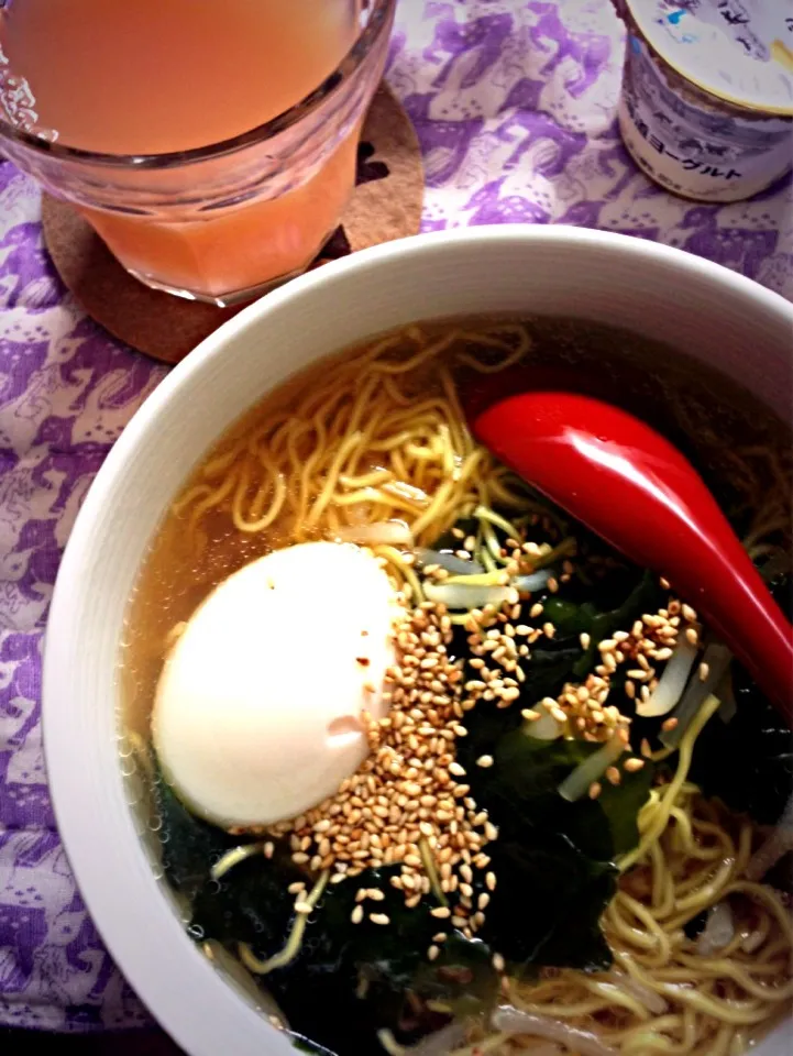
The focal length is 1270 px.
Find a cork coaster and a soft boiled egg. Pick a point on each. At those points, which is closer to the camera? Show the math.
Cork coaster: pixel (194, 319), depth ≈ 28.8 cm
Soft boiled egg: pixel (277, 683), depth ≈ 24.9 cm
Depths: 24.9 < 28.8
Closer to the camera: soft boiled egg
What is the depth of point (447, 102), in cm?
30.0
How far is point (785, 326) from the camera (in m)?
0.24
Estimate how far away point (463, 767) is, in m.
0.25
